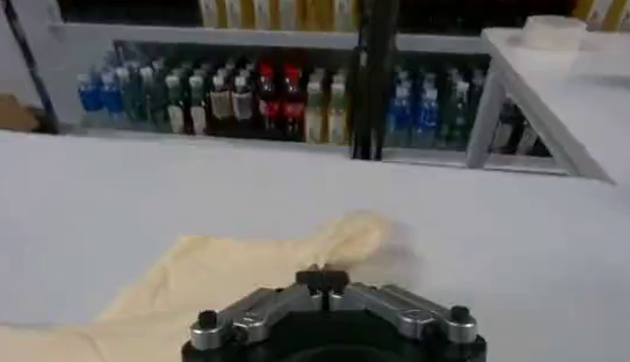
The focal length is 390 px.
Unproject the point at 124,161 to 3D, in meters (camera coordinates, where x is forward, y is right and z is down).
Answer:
(0.367, -0.183, -0.018)

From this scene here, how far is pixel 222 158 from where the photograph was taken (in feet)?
1.232

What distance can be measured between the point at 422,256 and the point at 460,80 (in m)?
0.949

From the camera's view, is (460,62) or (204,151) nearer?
(204,151)

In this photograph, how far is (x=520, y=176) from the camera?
13.90 inches

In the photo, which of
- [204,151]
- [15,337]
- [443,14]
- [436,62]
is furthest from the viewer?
[436,62]

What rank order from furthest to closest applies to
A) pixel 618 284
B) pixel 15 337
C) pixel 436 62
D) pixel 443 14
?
pixel 436 62
pixel 443 14
pixel 618 284
pixel 15 337

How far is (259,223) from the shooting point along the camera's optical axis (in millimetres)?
296

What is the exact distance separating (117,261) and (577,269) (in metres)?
0.317

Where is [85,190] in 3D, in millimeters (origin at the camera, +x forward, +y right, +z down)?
(328, -199, 9)

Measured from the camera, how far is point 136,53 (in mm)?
1299

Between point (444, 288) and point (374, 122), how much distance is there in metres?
0.862

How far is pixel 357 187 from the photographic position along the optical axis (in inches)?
13.27

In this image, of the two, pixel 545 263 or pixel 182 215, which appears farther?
pixel 182 215

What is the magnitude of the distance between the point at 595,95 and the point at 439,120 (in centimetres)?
59.0

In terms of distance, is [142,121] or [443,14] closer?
[443,14]

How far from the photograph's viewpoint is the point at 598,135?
1.421 ft

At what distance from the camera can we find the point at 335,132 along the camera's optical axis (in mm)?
1172

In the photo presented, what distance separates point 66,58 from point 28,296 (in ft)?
4.068

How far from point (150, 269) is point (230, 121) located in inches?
38.80

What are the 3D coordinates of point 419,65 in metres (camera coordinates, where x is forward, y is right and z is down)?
(1.225, 0.328, -0.362)

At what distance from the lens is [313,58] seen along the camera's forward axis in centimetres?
124.0

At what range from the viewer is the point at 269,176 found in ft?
1.146
